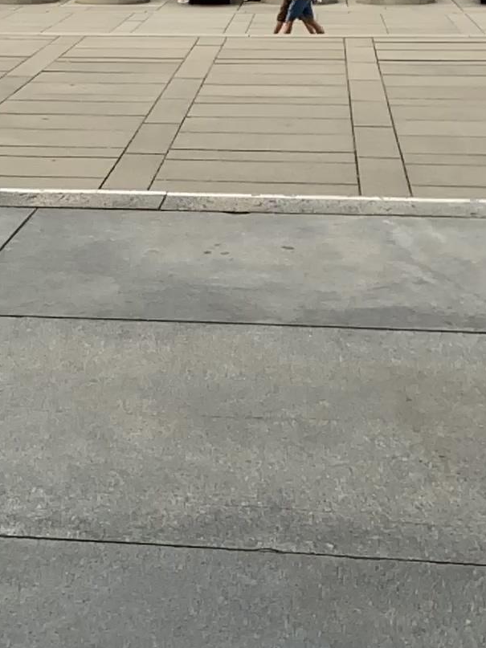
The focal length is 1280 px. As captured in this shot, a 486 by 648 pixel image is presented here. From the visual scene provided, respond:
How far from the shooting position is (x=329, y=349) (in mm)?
3805

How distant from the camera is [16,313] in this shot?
4.06 m

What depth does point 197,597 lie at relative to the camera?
2520mm

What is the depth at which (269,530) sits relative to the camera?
278cm

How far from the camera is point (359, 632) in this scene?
2426 millimetres

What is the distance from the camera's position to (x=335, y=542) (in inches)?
108

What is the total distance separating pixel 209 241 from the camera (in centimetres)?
490

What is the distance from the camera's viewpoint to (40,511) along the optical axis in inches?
111

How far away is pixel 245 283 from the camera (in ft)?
14.4
